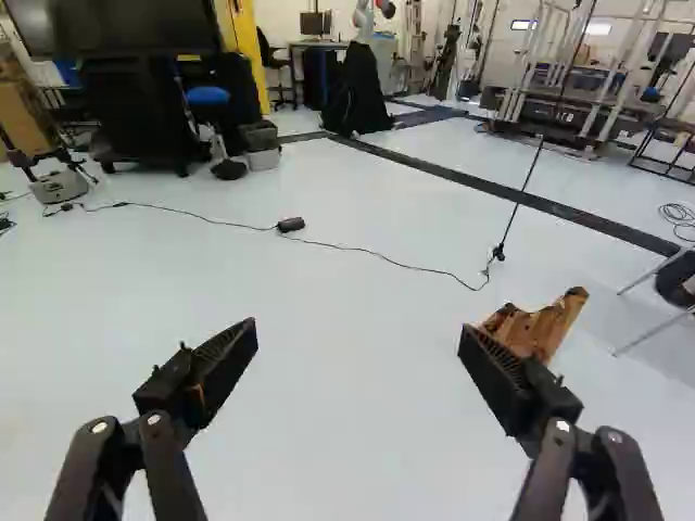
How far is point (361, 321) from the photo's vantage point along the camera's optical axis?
122.1 cm

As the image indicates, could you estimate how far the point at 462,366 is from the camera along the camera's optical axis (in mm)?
1062

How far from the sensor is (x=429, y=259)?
159.8 cm

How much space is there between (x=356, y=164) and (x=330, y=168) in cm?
31.4

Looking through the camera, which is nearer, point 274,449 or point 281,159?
point 274,449

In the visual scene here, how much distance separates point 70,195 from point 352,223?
91.31 inches

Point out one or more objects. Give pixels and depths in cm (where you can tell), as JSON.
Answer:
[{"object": "thin cable", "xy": [374, 253]}, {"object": "hanging cord", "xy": [500, 252]}, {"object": "floor", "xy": [326, 435], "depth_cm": 85.3}]

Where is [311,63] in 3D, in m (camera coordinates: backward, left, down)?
(-4.603, 0.800, -3.682)

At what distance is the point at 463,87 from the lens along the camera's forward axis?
6052 mm

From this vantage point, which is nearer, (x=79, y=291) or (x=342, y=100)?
(x=79, y=291)

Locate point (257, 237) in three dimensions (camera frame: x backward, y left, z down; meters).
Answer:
(-1.723, 0.652, -0.216)

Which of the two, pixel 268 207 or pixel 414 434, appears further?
pixel 268 207

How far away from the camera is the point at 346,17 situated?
532.4cm

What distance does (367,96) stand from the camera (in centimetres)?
354.3

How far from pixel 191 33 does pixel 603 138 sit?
4.33 metres

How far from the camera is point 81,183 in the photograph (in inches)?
83.78

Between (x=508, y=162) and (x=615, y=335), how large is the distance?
98.40 inches

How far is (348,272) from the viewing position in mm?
1488
